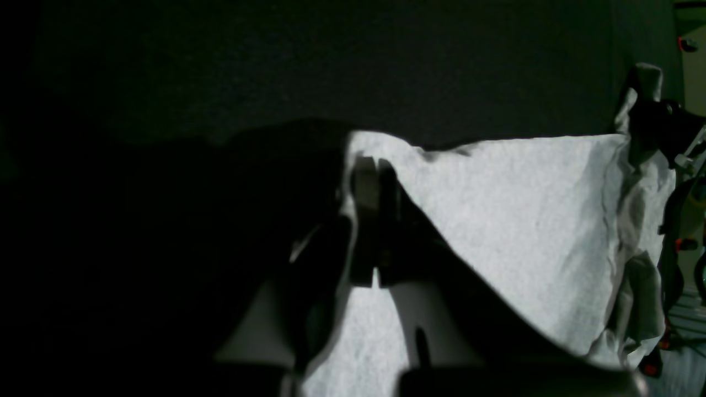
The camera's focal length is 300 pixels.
Query: Give me the depth of the spot at pixel [52, 32]. I need it in inches. Leave out the unit.
Result: 2.9
Query: Checking: how far is the spot at pixel [414, 37] from the spot at pixel [557, 62]? I need it in inches. Leave out the unit.
Result: 6.6
Query: Report the depth value at the spot at pixel [348, 35]. I need it in inches. Leave out the unit.
Result: 5.0
Query: Let me know the depth of the spot at pixel [414, 37]. I need it in inches. Leave out the unit.
Result: 5.9
